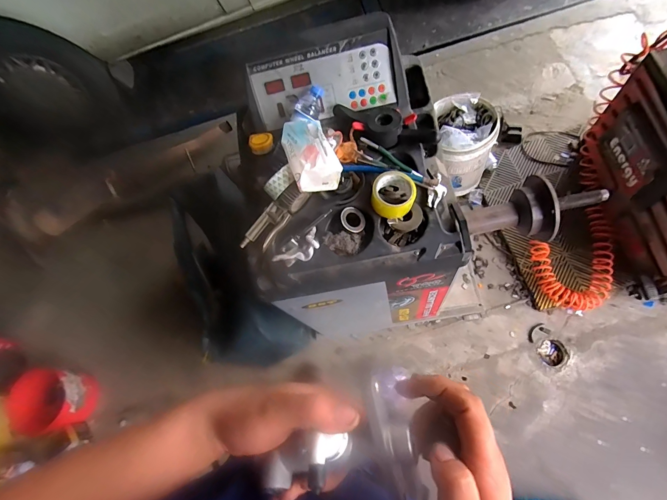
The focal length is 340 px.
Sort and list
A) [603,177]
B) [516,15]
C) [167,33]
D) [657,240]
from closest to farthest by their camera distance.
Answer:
[657,240] → [603,177] → [167,33] → [516,15]

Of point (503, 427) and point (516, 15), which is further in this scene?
point (516, 15)

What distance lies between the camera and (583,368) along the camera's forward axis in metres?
1.188

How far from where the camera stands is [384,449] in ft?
0.866

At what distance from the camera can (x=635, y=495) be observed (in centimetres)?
101.9

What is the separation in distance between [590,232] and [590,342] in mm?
437

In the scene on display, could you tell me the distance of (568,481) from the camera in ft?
3.616

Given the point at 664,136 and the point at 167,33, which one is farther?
the point at 167,33

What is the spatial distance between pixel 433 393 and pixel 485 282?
1.230 m

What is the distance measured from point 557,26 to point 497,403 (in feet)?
6.721

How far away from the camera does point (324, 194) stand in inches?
29.20

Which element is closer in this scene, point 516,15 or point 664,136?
point 664,136

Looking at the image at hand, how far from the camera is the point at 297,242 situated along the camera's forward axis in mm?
762

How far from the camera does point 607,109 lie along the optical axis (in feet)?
4.451

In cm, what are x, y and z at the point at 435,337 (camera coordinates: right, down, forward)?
(40.6, 34.8, 132.3)

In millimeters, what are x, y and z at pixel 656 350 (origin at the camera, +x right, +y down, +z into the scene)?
(1159, 363, 1161)

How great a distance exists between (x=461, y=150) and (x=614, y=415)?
1.075 meters

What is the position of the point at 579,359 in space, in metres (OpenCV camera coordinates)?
(0.900, 0.404, 1.195)

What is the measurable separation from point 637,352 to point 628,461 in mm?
369

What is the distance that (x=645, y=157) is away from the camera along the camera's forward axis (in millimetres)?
1179

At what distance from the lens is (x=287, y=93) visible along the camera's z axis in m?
0.821

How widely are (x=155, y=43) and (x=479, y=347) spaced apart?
2087 millimetres

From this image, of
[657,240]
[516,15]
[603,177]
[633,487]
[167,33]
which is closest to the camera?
[633,487]
